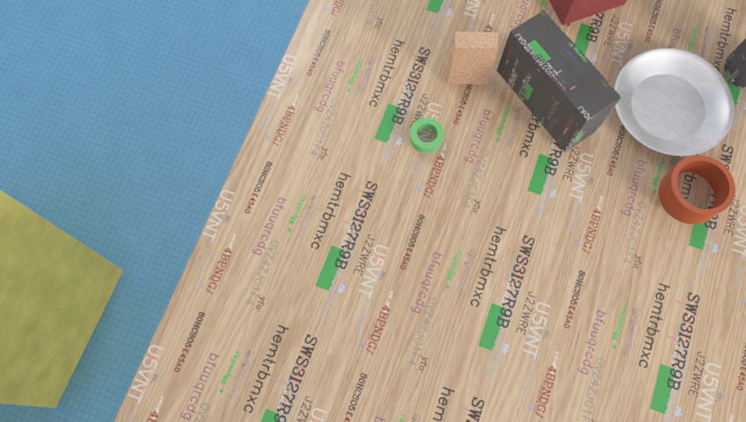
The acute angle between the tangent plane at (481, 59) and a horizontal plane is 90°.
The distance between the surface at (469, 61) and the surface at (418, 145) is 5.8in.
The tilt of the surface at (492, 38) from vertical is 90°.
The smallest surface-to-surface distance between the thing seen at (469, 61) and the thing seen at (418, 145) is 3.0in.
